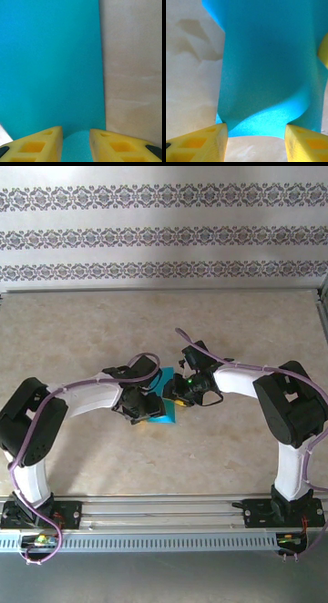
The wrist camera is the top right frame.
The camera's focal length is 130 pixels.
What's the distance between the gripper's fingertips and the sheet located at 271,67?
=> Straight-line range from the fingertips to the sheet located at 271,67: 5 cm.
